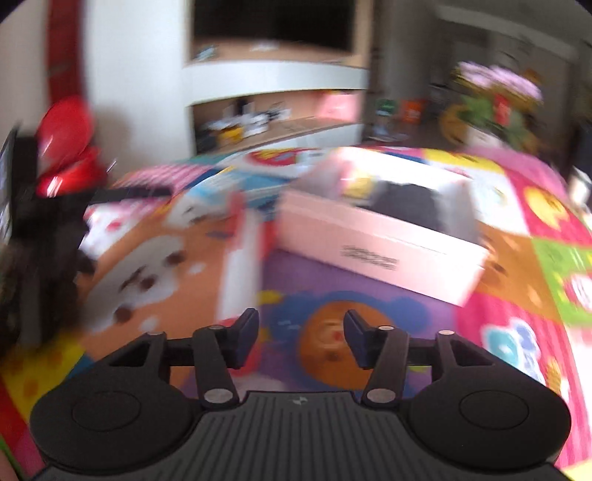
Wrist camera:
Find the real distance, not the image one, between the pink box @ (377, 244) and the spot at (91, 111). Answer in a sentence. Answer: My estimate is 113 centimeters.
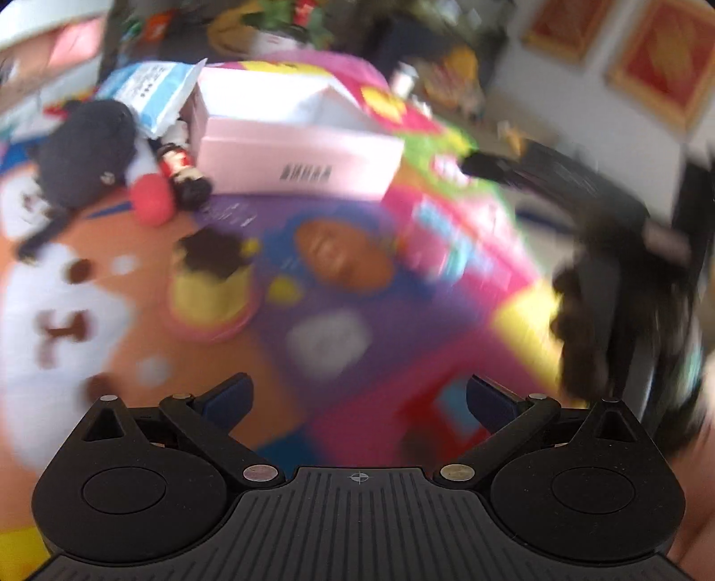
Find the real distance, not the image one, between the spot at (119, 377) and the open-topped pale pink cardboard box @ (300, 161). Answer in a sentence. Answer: My estimate is 20 centimeters.
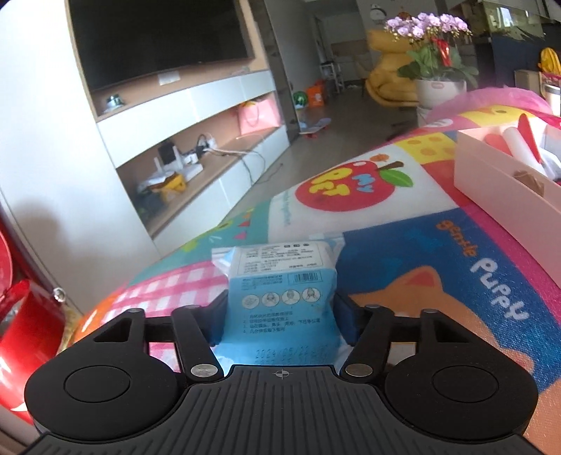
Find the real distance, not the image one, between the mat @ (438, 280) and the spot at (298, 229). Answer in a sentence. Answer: My estimate is 14 centimeters.
